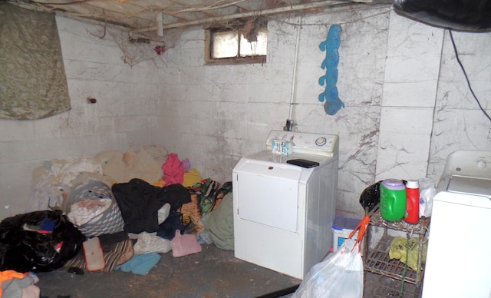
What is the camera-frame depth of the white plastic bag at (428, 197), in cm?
176.8
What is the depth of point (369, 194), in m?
2.074
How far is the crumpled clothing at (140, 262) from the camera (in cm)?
252.9
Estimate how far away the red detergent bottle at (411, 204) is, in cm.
172.9
